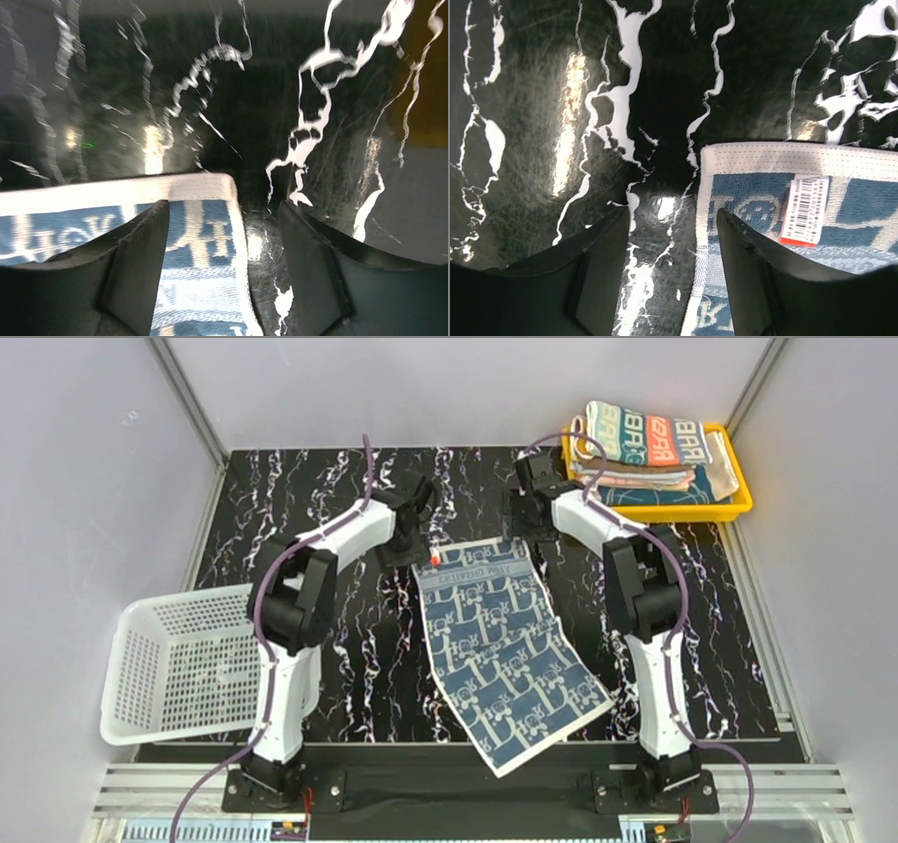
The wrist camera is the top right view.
The gap from the gripper tips to the red-and-white tag at (804, 210) is around 0.066 m.
